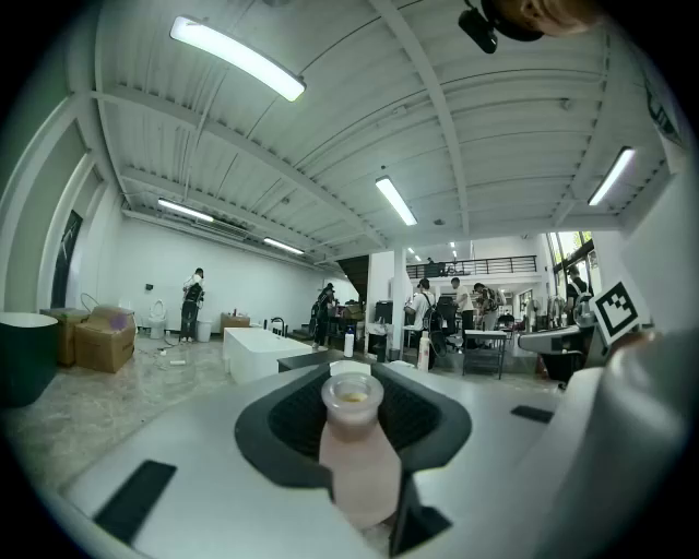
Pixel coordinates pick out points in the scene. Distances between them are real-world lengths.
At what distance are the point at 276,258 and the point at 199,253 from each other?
240.2cm

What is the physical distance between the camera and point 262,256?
5.09 m

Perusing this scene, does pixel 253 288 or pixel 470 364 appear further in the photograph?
pixel 253 288

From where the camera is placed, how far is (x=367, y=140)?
1627 millimetres

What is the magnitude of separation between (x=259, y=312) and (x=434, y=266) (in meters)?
7.33

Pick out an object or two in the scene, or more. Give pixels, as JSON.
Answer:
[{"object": "small pale pink bottle", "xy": [356, 454]}]

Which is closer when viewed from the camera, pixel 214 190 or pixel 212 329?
pixel 214 190

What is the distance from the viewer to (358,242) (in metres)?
4.86

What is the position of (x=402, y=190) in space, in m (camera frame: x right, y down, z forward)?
(0.872, -1.520, 2.470)

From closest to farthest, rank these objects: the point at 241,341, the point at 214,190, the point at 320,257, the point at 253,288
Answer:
the point at 241,341 < the point at 214,190 < the point at 253,288 < the point at 320,257

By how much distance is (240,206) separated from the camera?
309.7 cm

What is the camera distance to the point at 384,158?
188.6 cm

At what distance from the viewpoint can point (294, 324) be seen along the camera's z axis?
19.692 feet

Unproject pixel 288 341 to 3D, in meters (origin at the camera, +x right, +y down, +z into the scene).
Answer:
(-0.897, 0.875, 2.274)

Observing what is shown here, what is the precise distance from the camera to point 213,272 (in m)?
3.87

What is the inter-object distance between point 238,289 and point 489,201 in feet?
21.15

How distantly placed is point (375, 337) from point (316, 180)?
337.4 centimetres

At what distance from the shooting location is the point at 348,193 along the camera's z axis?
105.74 inches
